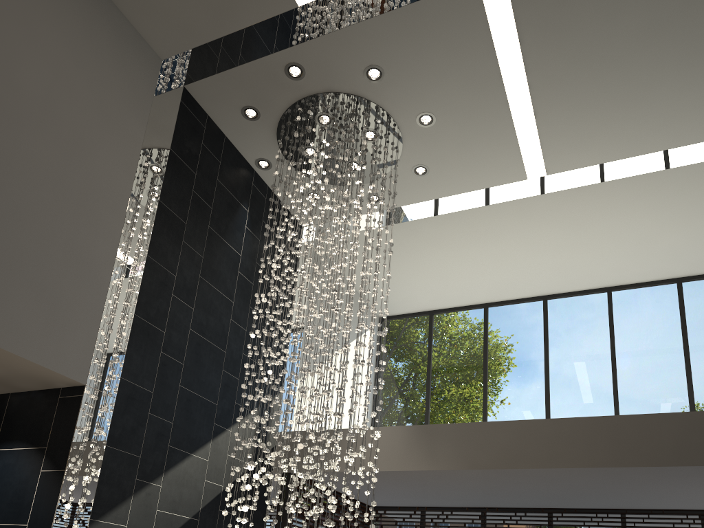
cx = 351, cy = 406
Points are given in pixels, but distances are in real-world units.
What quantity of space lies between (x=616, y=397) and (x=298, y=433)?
489 centimetres

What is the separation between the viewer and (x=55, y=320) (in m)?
4.18

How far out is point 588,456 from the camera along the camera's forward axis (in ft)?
18.2

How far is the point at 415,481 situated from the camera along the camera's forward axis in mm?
6774

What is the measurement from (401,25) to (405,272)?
381 centimetres

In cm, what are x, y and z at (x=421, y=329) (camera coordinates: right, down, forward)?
(111, -122, 943)

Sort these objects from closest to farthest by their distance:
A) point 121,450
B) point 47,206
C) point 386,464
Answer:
point 47,206 → point 121,450 → point 386,464

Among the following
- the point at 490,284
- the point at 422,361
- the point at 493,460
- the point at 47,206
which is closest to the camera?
the point at 47,206

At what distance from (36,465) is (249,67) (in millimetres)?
3894

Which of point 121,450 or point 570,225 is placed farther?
point 570,225

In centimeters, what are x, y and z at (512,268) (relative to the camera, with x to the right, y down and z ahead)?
(220, -189, 812)

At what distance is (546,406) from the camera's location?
819cm

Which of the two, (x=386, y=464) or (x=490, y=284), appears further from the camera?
(x=490, y=284)

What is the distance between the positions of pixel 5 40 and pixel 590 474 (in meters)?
5.87

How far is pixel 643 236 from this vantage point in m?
7.21

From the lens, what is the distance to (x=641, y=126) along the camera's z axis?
18.5ft

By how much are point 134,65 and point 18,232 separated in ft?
6.80

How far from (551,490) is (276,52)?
517cm

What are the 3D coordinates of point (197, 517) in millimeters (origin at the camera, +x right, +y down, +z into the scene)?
(-1411, 1014, 5419)

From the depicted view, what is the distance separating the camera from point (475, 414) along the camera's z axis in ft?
28.3

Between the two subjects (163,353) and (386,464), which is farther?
(386,464)

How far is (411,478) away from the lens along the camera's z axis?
6647mm

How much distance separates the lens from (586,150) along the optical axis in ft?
19.6
